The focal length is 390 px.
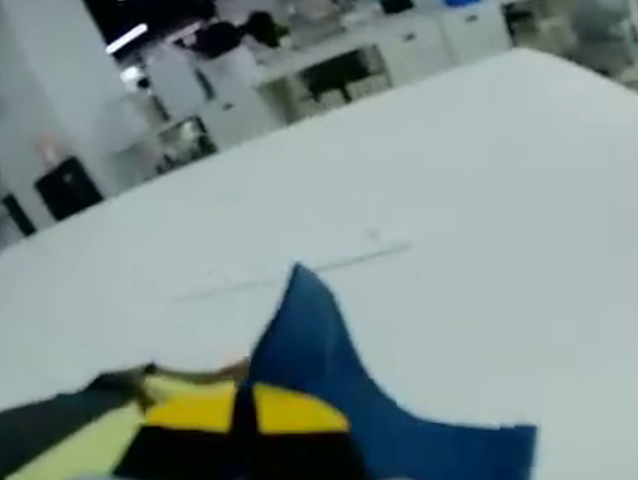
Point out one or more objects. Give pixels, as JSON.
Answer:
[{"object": "blue sleeve", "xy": [404, 440]}]

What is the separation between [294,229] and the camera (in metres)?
0.521

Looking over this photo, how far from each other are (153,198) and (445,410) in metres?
0.890

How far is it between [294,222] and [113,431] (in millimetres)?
355

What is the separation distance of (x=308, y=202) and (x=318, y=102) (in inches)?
115.12

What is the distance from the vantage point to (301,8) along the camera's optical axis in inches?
200.61

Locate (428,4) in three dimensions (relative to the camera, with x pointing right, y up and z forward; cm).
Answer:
(87.0, 162.3, 232.7)

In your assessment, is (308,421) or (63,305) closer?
(308,421)

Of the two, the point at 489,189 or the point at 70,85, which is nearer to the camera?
the point at 489,189

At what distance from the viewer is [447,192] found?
1.484 feet

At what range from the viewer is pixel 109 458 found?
27.0 cm

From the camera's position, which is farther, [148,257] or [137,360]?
[148,257]

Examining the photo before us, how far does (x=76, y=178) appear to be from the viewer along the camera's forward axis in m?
2.295

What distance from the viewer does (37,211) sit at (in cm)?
255.8

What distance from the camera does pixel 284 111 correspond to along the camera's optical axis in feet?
8.439

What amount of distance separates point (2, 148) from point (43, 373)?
116.82 inches

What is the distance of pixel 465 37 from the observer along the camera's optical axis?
1900 millimetres

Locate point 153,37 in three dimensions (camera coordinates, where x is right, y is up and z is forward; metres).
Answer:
(-2.604, 3.340, 5.308)
